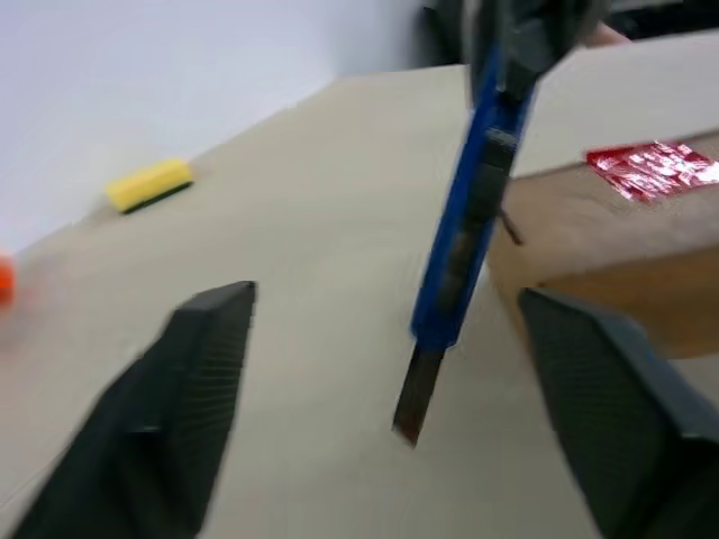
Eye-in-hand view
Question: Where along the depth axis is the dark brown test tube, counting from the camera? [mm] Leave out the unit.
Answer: Dark brown test tube not found.

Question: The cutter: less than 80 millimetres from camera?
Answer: No.

